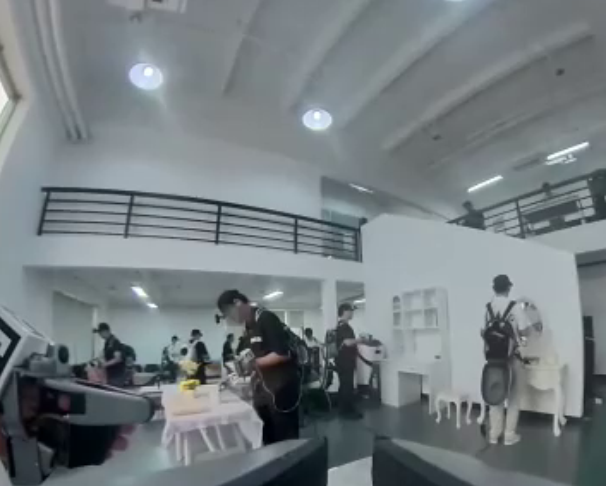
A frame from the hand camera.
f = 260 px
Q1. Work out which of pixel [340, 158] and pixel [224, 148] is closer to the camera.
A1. pixel [224, 148]

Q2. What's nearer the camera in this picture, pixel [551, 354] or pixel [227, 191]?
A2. pixel [551, 354]

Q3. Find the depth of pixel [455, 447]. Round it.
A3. approximately 1.8 meters

